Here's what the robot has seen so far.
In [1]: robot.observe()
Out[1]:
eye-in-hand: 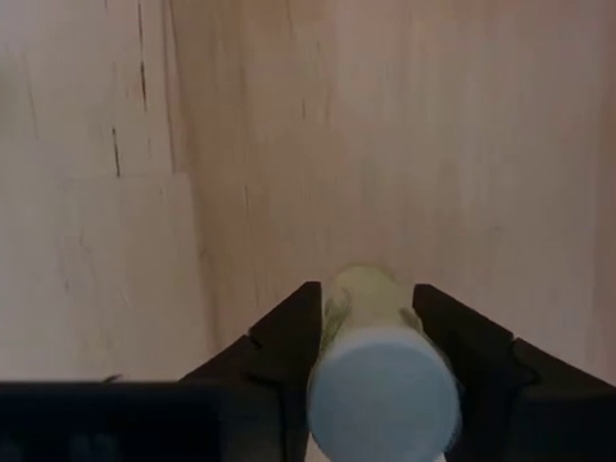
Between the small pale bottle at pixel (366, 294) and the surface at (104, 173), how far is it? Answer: Around 3.4 in.
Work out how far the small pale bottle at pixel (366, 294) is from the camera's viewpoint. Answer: That's 3.7 in.
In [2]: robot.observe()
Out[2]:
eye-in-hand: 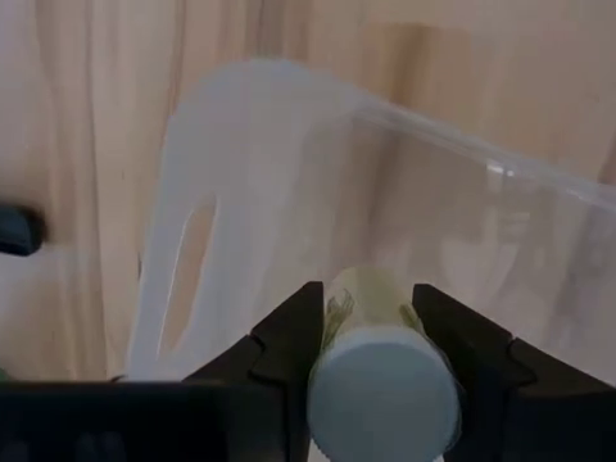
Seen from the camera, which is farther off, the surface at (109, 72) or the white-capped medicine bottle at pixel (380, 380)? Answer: That's the surface at (109, 72).
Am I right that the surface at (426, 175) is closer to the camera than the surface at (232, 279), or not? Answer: Yes
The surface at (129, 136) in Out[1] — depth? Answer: Its depth is about 5.0 in.
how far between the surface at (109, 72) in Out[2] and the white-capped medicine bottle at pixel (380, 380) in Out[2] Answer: Roughly 6.7 in.
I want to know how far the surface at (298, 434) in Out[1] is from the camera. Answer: Roughly 2.9 in from the viewpoint.
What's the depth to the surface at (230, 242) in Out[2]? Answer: Roughly 7.4 in.
